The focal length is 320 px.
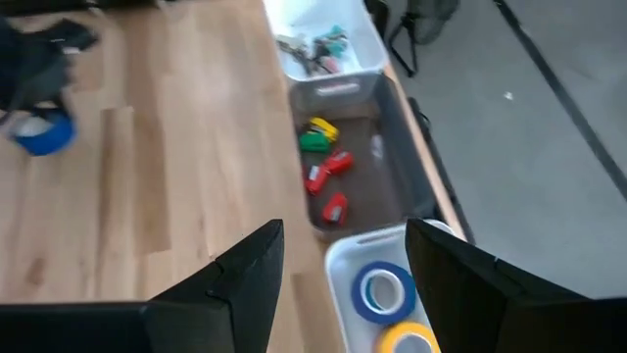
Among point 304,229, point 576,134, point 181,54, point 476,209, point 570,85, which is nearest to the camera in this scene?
point 304,229

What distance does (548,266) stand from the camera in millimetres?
1287

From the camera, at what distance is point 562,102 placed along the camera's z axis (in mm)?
1645

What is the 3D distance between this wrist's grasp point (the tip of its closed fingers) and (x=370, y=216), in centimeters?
30.7

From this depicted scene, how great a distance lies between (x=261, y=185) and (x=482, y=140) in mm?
1416

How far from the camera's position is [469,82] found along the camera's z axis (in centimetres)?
166.6

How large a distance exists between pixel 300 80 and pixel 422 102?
1348 millimetres

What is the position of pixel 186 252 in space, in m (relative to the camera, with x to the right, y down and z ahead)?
(-0.160, 0.092, 0.381)

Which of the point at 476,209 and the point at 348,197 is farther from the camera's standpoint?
the point at 476,209

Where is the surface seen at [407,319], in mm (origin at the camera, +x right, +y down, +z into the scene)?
(96, 154, 339)

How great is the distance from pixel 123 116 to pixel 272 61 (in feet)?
0.78

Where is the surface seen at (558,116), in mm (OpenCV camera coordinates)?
(1240, -313, 1609)

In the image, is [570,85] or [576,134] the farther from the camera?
[570,85]

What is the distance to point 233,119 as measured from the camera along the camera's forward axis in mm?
462

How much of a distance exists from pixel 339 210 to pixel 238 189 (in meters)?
0.14

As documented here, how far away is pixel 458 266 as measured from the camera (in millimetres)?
73

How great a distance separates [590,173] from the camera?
4.866 feet

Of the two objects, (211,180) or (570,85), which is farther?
(570,85)

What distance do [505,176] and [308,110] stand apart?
133.7 cm

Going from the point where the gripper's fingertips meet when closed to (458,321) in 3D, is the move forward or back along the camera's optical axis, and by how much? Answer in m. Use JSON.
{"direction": "back", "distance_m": 0.036}

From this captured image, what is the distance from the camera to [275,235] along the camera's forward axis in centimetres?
9.1

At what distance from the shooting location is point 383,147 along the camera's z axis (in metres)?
0.45

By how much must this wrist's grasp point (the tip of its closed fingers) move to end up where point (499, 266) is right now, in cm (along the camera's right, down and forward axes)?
(3.0, 0.1, -3.9)

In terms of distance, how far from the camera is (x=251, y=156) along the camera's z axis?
43.9 centimetres

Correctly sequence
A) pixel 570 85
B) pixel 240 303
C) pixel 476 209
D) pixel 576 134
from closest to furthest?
1. pixel 240 303
2. pixel 476 209
3. pixel 576 134
4. pixel 570 85

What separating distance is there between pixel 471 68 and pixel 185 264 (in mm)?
1802

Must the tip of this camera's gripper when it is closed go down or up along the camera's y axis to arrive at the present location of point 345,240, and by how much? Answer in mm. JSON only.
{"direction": "down", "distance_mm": 45}
